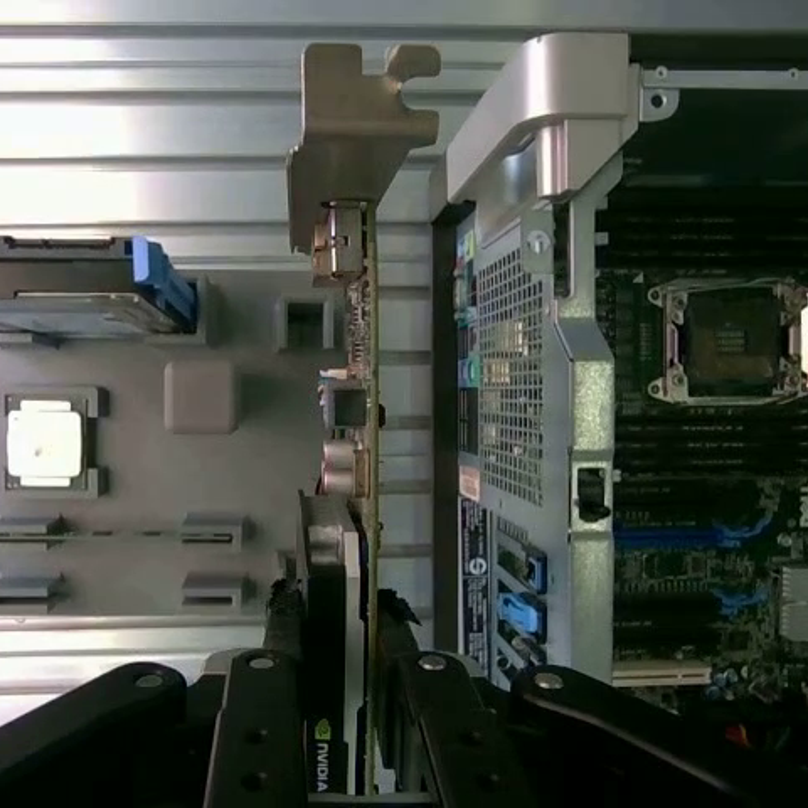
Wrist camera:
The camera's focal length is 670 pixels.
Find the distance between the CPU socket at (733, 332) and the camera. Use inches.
Depth: 15.5 inches.
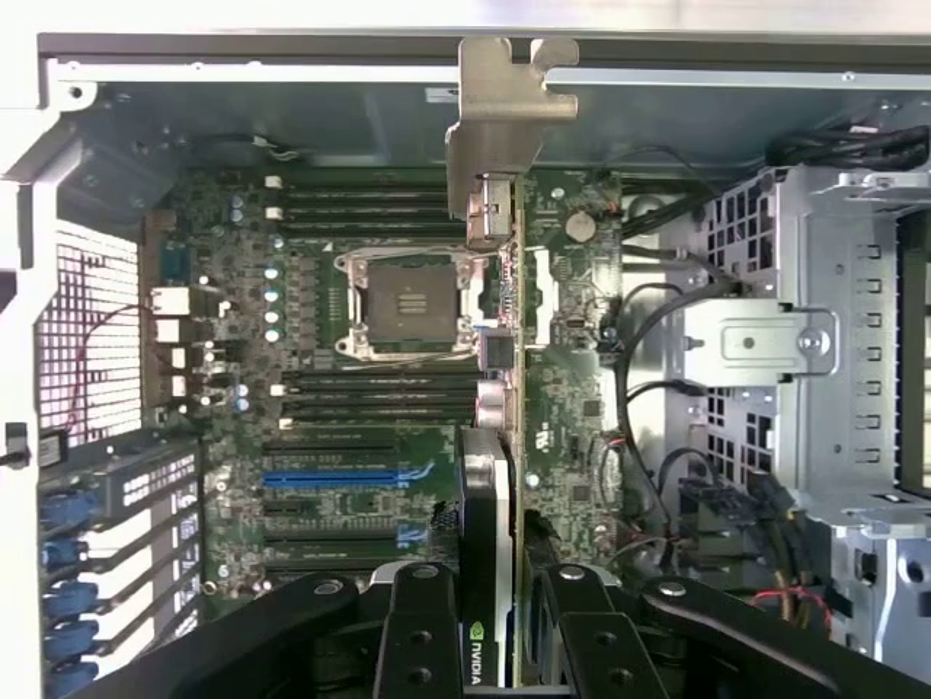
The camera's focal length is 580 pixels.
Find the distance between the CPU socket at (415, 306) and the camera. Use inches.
Depth: 15.1 inches.
